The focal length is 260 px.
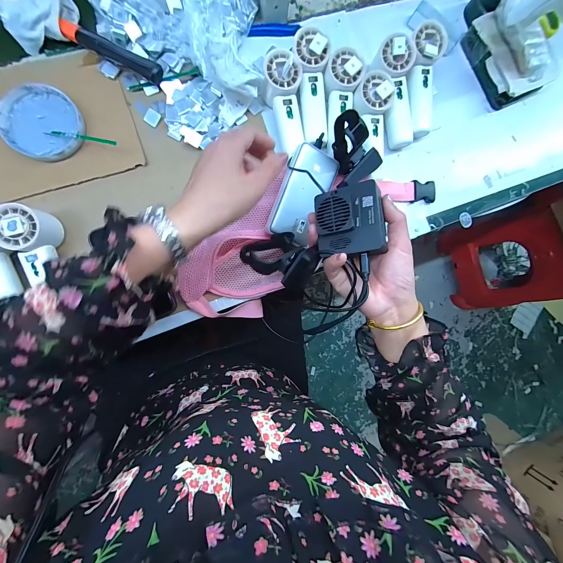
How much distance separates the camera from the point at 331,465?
20.7 cm

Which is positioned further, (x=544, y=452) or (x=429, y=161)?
(x=544, y=452)

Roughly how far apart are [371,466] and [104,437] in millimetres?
367

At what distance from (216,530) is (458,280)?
133.0cm

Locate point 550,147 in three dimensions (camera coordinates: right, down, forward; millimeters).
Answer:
(521, -259, 495)

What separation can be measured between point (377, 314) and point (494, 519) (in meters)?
0.20

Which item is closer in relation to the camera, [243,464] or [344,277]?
[243,464]

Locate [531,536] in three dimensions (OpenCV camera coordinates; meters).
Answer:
(0.210, 0.215, 0.215)

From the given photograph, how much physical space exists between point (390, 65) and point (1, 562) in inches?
25.31

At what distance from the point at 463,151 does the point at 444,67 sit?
0.16 meters

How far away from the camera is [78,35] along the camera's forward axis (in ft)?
1.22

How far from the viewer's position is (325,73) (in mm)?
392

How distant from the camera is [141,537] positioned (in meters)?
0.15

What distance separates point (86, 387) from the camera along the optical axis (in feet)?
0.77

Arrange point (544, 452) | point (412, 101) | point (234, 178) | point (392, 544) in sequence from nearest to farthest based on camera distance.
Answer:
point (392, 544) < point (234, 178) < point (412, 101) < point (544, 452)

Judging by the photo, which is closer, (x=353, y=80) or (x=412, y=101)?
(x=353, y=80)

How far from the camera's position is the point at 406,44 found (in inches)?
15.63

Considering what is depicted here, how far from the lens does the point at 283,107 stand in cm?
38.4

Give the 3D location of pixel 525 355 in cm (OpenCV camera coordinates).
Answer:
(121.6, 36.8, 127.5)

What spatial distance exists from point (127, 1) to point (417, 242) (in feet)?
4.03

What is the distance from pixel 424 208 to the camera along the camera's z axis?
453mm

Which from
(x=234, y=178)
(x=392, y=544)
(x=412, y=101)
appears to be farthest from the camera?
(x=412, y=101)

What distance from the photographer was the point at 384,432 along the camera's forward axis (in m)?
0.36
